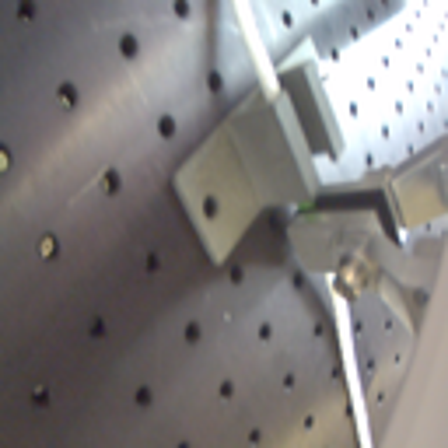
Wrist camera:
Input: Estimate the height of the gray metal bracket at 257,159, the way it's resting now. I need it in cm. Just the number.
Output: 3.0
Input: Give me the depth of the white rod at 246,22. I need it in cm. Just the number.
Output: 13.1
